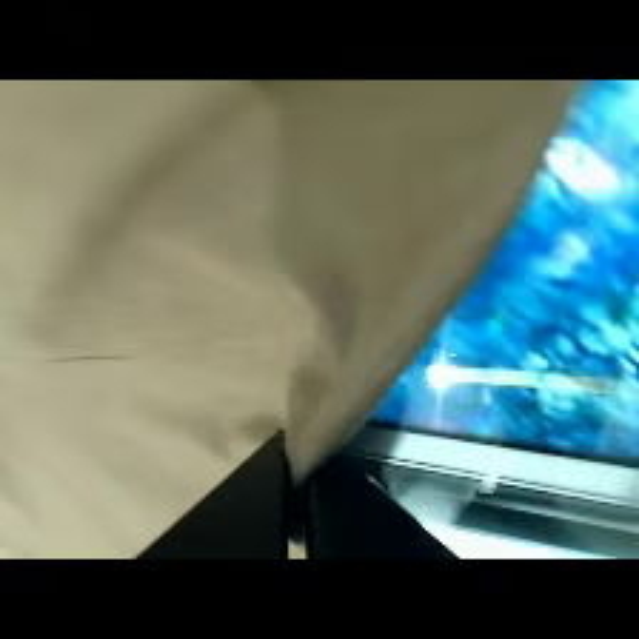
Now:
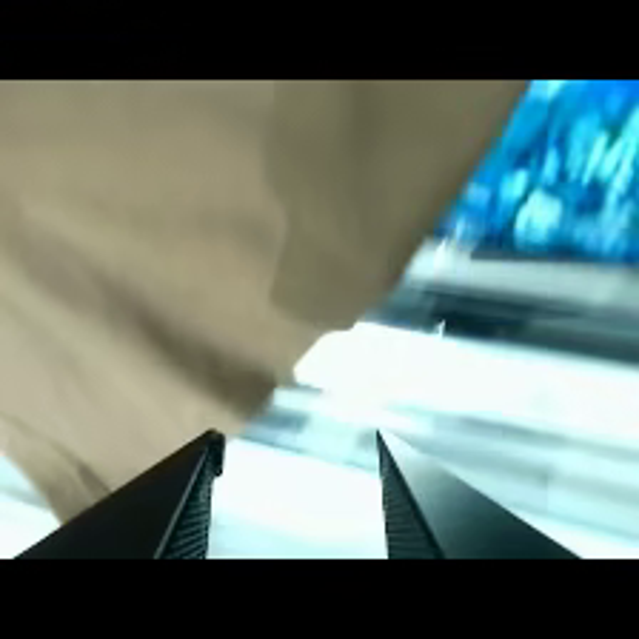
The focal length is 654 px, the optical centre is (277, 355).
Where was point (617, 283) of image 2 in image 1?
[625, 479]
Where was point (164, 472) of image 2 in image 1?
on the gripper
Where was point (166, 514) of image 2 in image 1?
on the gripper
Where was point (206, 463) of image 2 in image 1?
on the gripper
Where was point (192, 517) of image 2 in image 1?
on the gripper
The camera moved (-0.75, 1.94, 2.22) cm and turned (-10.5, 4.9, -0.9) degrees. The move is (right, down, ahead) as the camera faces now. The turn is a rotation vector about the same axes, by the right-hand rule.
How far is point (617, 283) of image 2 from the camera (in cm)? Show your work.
Same point in image 1: (625, 479)
Lens distortion: small
Corrected for the turn = (625, 479) rotated by (10.5, -4.9, 0.9) degrees = (550, 360)
Disparity in y = 360 - 283 = 77 px
Pixels from centre = 360 - 355 = 5 px
Depth = (focal length * move down - pixels from centre * move ahead) / disparity = (654 * 1.94 - 5 * 2.22) / 77 = (1268.76 - 11.1) / 77 = 1257.66 / 77 = 16.3 cm
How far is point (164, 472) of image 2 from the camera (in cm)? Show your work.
Same point in image 1: it moves with the camera, so can't triangulate
Estimated depth ≈ 14.8 cm
